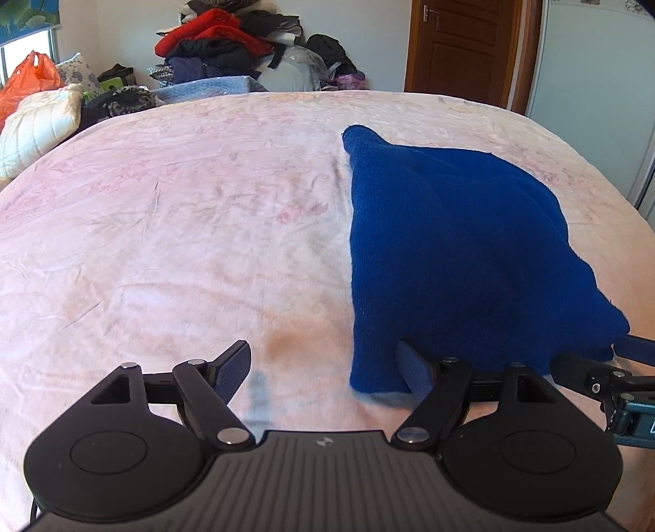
1. For the spot at (x=330, y=149) and the dark blue knitted garment at (x=459, y=262), which is farther from the camera?
spot at (x=330, y=149)
2. Tell me the distance between the camera and the pink bedspread at (x=184, y=229). I need it in m.
0.247
3. Which one is closer up, the wooden door at (x=463, y=49) or the spot at (x=289, y=140)?
spot at (x=289, y=140)
4. distance camera the spot at (x=188, y=48)
I need it in m.
1.219
5. How far from the camera would you say the spot at (x=492, y=184) is, in m?
0.221
6. Estimate how far the pink bedspread at (x=184, y=229) lies from the spot at (x=330, y=149) in the physical scene. I need it in m.
0.206
7. Would the spot at (x=321, y=285) be farther from the viewpoint than the spot at (x=95, y=168)?
No
8. Does the spot at (x=170, y=299) lie beyond 0.48 m of the camera?
No
